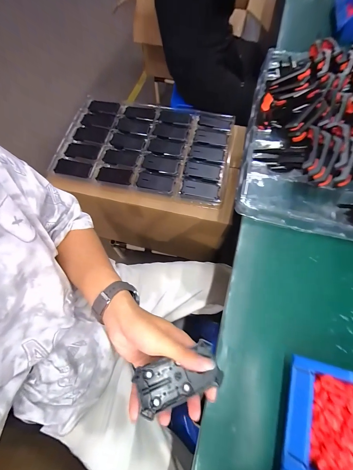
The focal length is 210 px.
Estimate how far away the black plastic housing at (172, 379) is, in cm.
26.5
